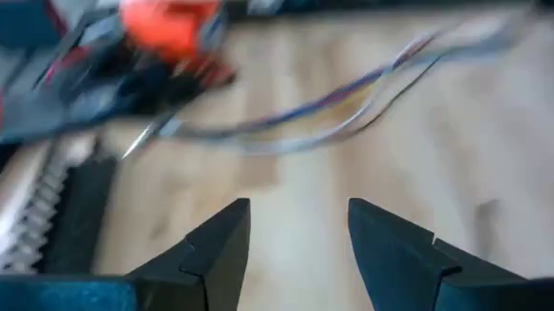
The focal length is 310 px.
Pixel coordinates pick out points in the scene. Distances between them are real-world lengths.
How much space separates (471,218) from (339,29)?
339mm

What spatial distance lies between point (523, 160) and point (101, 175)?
1.429 ft

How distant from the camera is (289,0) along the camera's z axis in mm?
506

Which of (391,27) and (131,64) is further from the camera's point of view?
(391,27)

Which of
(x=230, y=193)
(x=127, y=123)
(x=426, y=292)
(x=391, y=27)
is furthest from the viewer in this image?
(x=391, y=27)

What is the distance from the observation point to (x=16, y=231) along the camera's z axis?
290 millimetres

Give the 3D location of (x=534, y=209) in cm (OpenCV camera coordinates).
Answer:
(23.0, 4.8, 27.7)

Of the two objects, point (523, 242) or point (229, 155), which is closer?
point (523, 242)

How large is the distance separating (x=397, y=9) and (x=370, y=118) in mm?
257

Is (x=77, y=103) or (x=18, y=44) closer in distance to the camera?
(x=77, y=103)

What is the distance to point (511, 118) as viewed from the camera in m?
0.347

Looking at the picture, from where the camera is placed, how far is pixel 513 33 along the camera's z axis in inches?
17.75

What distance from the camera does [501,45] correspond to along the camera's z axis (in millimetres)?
433

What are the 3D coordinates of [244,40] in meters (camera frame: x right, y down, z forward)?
(-0.052, -0.183, 0.487)

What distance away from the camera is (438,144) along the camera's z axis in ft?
1.085

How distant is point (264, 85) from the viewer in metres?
0.412

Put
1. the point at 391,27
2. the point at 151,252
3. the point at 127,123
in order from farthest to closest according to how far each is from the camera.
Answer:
the point at 391,27 → the point at 127,123 → the point at 151,252

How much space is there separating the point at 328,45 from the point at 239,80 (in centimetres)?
14.7

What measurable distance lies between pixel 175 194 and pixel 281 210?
0.110m

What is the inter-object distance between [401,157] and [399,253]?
27.0 centimetres

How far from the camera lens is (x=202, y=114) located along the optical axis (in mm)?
385

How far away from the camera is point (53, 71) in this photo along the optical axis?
42.7cm

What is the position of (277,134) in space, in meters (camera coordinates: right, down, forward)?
(0.001, -0.025, 0.355)
